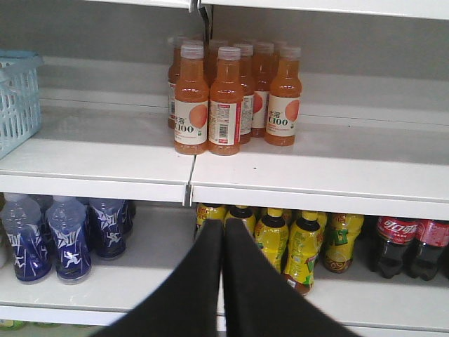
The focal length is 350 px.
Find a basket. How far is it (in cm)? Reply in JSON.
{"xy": [21, 119], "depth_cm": 63.4}
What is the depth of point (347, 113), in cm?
85.6
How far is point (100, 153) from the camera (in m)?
0.643
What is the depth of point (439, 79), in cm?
81.6
